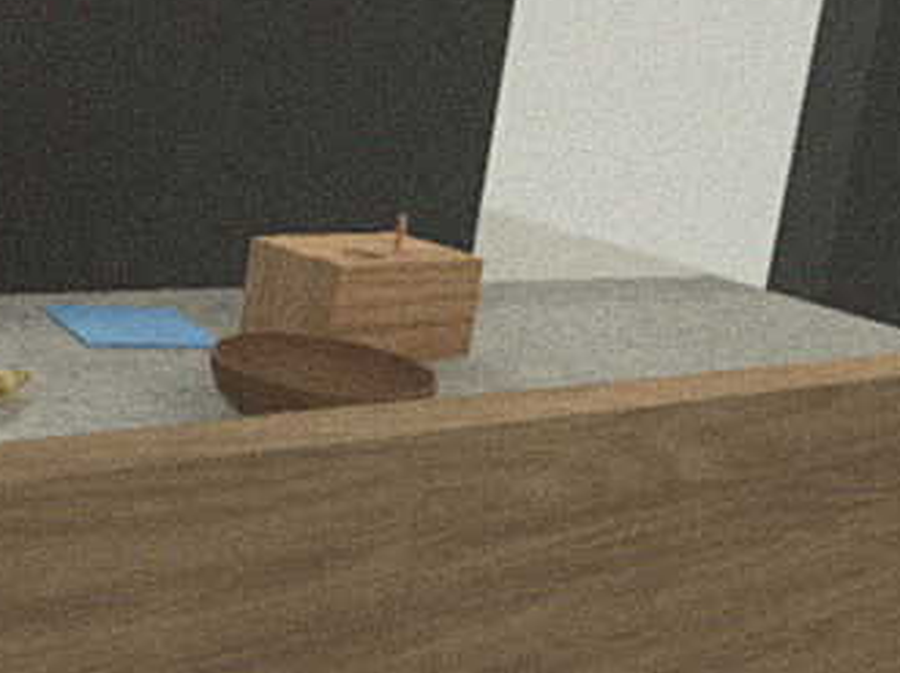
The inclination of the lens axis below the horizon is 12 degrees.
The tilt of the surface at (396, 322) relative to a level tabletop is 90 degrees.
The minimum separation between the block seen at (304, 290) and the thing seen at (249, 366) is 5.8 cm.
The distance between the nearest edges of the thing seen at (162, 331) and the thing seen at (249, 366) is 9.7 cm.
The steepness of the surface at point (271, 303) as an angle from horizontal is 90 degrees.
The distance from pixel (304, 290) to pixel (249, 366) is 11.0 cm.
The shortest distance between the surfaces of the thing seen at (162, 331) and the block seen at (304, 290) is 2.1 cm.
